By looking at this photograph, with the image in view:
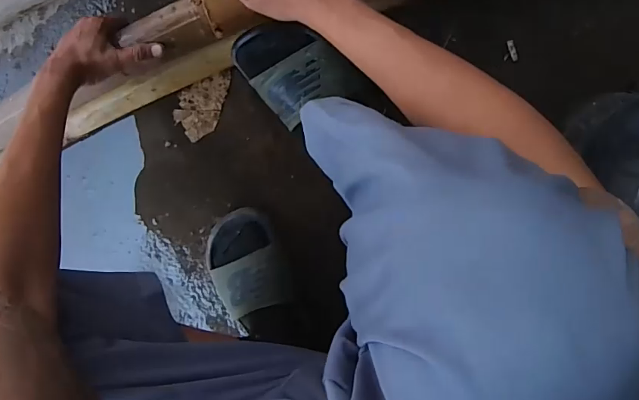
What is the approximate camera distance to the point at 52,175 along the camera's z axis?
393 mm

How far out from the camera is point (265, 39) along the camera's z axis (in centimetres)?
54.5

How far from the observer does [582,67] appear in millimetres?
616

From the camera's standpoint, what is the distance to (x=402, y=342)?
0.135m

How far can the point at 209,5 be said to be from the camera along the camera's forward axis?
1.644 feet

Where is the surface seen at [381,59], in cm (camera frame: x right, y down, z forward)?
(5.5, -12.5, 40.1)

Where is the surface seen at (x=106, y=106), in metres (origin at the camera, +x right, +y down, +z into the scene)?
(-0.297, -0.127, 0.589)

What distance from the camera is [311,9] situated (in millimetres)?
438

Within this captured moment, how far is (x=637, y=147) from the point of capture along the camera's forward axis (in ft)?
1.303

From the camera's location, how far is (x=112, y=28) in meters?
0.512

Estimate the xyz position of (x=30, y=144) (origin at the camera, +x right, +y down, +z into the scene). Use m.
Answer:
(-0.271, -0.050, 0.371)

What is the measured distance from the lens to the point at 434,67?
0.372m
